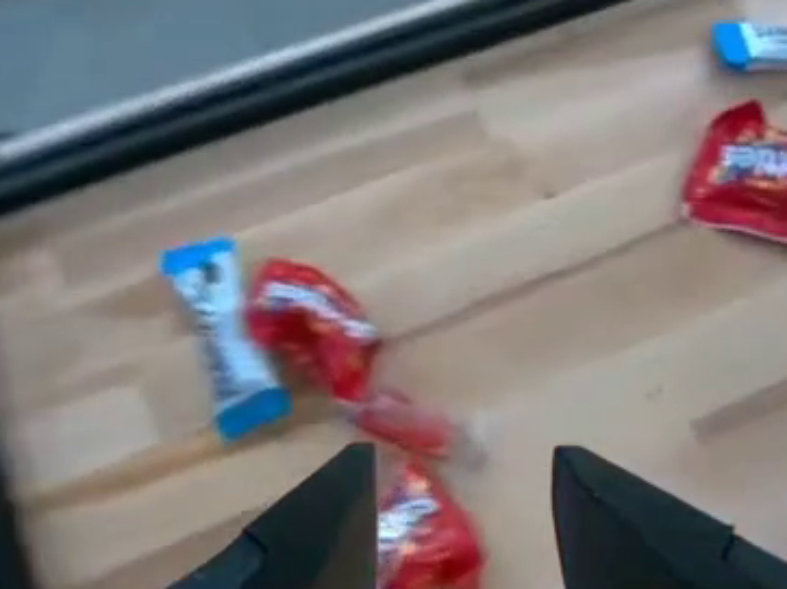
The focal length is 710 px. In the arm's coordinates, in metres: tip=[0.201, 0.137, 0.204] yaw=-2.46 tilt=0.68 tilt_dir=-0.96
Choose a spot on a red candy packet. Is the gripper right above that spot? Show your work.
Red candy packet: pixel (429, 542)
Where the gripper would land: (405, 549)
Error right in the picture ≈ 0.010 m
Error up in the picture ≈ 0.002 m
Picture right, in the arm's axes = (cos(yaw), sin(yaw)) = (cos(-2.46), sin(-2.46)) = (-0.777, -0.630)
Picture up, in the arm's axes = (-sin(yaw), cos(yaw)) = (0.630, -0.777)
Move = error right × picture right + error up × picture up = 0.010 × (-0.777, -0.630) + 0.002 × (0.630, -0.777) = (-0.007, -0.008) m
Goal = tip + move = (0.201, 0.137) + (-0.007, -0.008) = (0.194, 0.129) m
Length of the move = √((-0.007)² + (-0.008)²) = 0.011 m
Lined up (within 0.02 m)? 0.011 < 0.02, so yes
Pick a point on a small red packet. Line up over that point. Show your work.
Small red packet: pixel (768, 192)
Where the gripper would land: (405, 549)
Error right in the picture ≈ 0.182 m
Error up in the picture ≈ 0.174 m
Picture right, in the arm's axes = (cos(yaw), sin(yaw)) = (cos(-2.46), sin(-2.46)) = (-0.777, -0.630)
Picture up, in the arm's axes = (-sin(yaw), cos(yaw)) = (0.630, -0.777)
Move = error right × picture right + error up × picture up = 0.182 × (-0.777, -0.630) + 0.174 × (0.630, -0.777) = (-0.032, -0.250) m
Goal = tip + move = (0.201, 0.137) + (-0.032, -0.250) = (0.169, -0.113) m
Length of the move = √((-0.032)² + (-0.250)²) = 0.252 m
Lined up already (within 0.02 m)? 0.252 ≥ 0.02, so no
